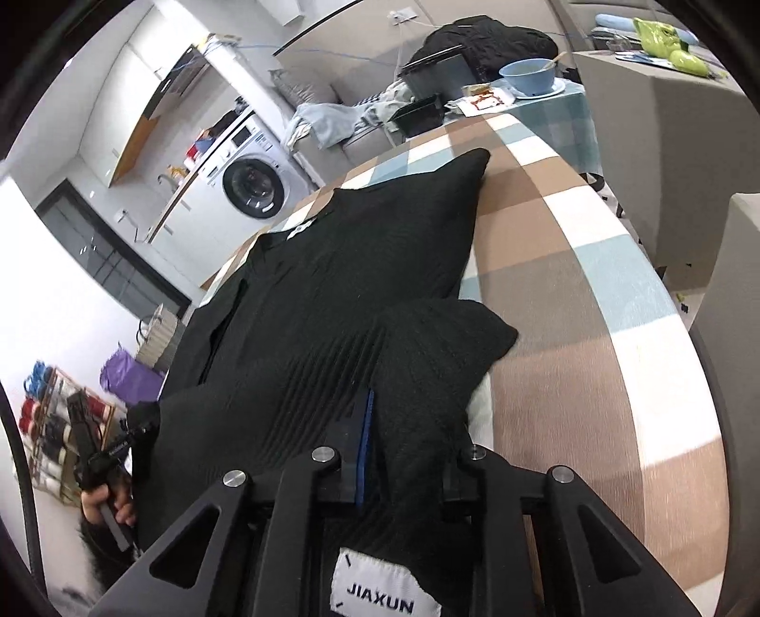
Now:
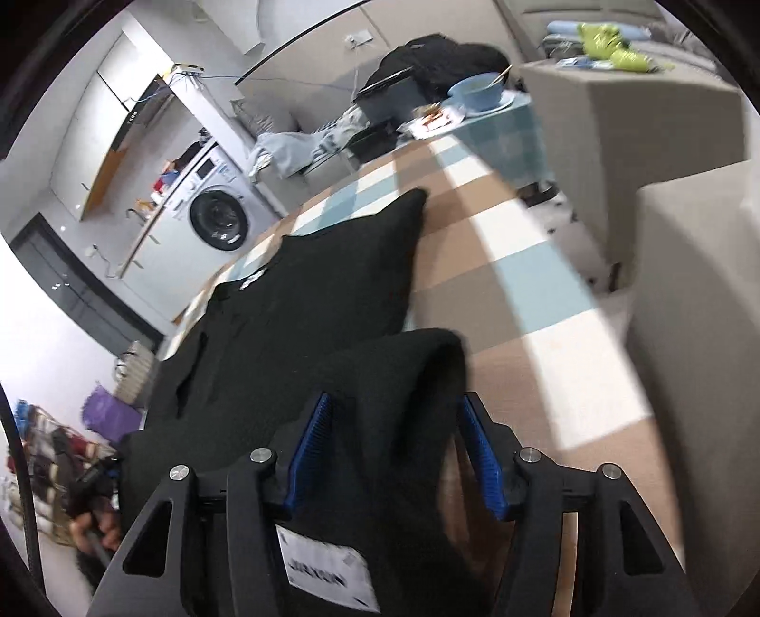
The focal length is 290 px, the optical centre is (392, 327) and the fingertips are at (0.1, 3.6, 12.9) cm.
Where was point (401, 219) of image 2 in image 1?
[462, 185]
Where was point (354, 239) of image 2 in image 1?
[410, 199]
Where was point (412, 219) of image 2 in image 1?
[472, 189]
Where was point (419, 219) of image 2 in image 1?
[477, 193]
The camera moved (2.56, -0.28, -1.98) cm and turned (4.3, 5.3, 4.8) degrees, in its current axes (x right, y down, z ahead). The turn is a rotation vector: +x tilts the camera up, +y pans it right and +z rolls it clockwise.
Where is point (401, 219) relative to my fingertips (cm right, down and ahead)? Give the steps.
In image 1: (462, 185)
Lens distortion: too large to triangulate
Depth ≈ 24.1 cm
Right of the camera ≈ 0.7 cm
Down from the camera ≈ -9.4 cm
Offset = (right, down, depth) − fingertips = (0.7, -9.4, 24.1) − (0.1, 3.6, 12.9) = (0.6, -13.0, 11.2) cm
If I closed now, would that point be between the fingertips? no
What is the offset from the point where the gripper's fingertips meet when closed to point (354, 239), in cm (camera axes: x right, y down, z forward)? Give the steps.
In image 1: (410, 199)
Lens distortion: too large to triangulate
Depth ≈ 26.3 cm
Right of the camera ≈ -3.6 cm
Down from the camera ≈ -8.3 cm
Offset = (right, down, depth) − fingertips = (-3.6, -8.3, 26.3) − (0.1, 3.6, 12.9) = (-3.7, -11.9, 13.4) cm
If I closed now, would that point be between the fingertips? no
